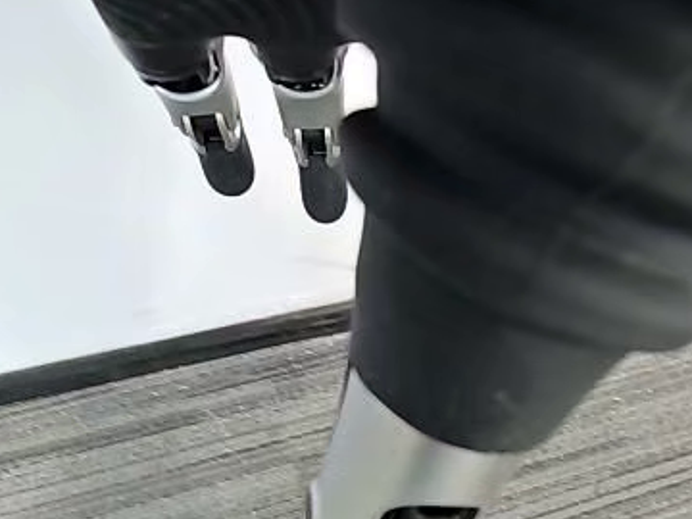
Q1. hey which is further back, the point at (493, 43) or the point at (433, 475)
[1] the point at (433, 475)
[2] the point at (493, 43)
A1. 1

Q2. Camera distance of the point at (375, 293)?
[1] 17.1 cm
[2] 8.0 cm
[3] 25.0 cm
[4] 11.7 cm
A2. 2

Q3. The point at (154, 350) — depth?
[1] 56.8 cm
[2] 32.6 cm
A3. 1

Q4. Tell me the distance from the viewpoint to the point at (158, 35).
[1] 10.0 cm
[2] 18.4 cm
A4. 1

Q5. Work out how far the point at (158, 35) is from the point at (375, 293).
[1] 3.3 cm
[2] 5.3 cm
[3] 2.0 cm
A5. 2

Q6. Camera-wise, the point at (658, 418) or the point at (252, 491), which is closer?
[1] the point at (252, 491)
[2] the point at (658, 418)
A6. 1

Q7. Measure how far the point at (433, 475) and the point at (658, 418) are from each other.
[1] 112.4 cm
[2] 64.1 cm
A7. 2

